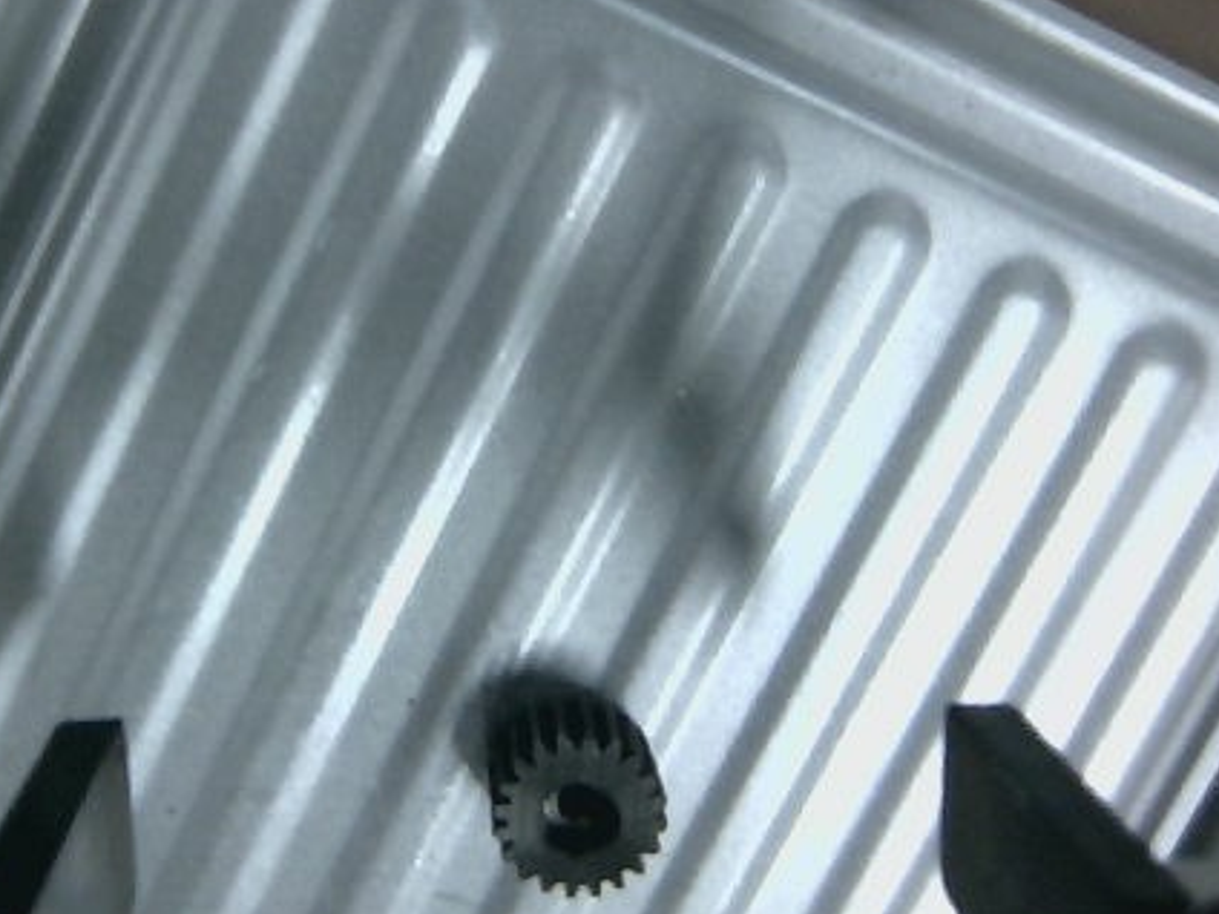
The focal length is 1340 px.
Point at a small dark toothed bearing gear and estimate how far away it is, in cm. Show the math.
Position in the image: (573, 777)
Edges: (493, 801), (660, 786)
Size in the image = √((660 - 493)² + (801 - 786)²) = 168 px
Actual size ≈ 2.1 cm
Distance = focal length · actual size / size in the image = 1340 · 2.1 / 168 = 16.8 cm
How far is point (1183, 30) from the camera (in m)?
0.167
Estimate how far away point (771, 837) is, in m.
0.178
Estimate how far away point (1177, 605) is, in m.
0.176
